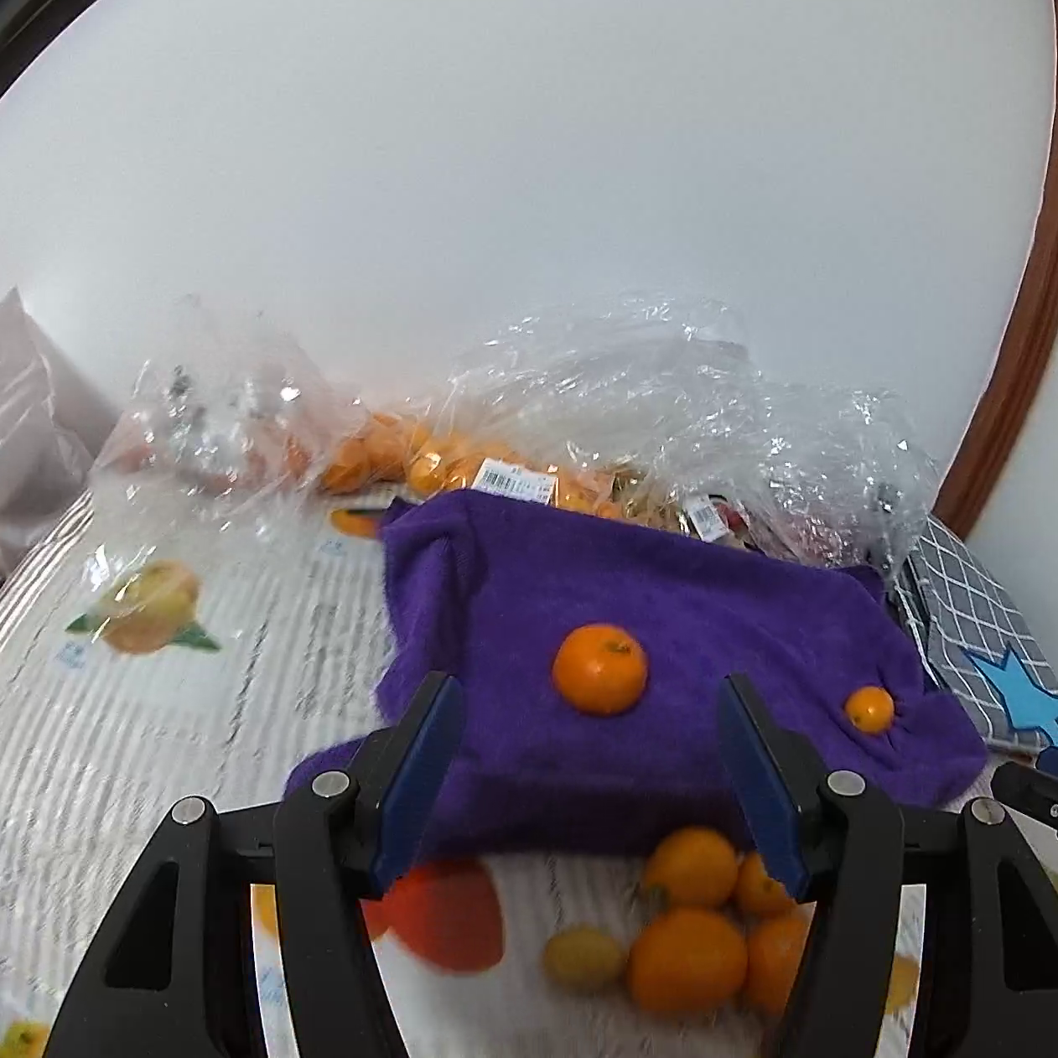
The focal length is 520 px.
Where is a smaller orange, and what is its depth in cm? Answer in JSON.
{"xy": [599, 673], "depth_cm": 21.7}
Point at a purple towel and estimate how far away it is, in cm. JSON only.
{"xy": [492, 583], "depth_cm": 29.5}
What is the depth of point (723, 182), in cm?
37.1
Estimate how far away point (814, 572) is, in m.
0.383
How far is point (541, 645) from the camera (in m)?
0.263
